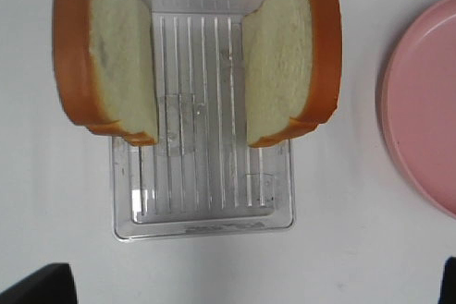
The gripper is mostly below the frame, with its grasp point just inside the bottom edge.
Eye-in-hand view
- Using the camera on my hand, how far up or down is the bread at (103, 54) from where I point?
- up: 0.044 meters
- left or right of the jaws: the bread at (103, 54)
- left
